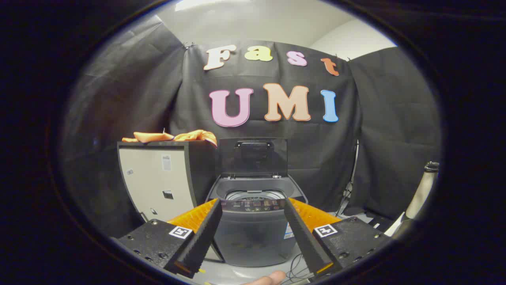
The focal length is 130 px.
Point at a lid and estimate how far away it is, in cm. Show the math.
Location: (252, 155)
Edges: (219, 157), (287, 156)
Size in pixels = sqrt((287 - 219)**2 + (157 - 156)**2) = 68 px
True size ~ 33.6 cm
Distance = focal length * true size / size in pixels = 130 * 33.6 / 68 = 64.2 cm
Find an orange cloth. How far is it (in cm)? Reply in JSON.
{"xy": [199, 135], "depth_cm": 46.1}
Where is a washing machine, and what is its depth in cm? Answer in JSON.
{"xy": [253, 185], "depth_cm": 61.3}
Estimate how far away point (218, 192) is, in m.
0.505
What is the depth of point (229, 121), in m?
0.831
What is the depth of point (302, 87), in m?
0.802
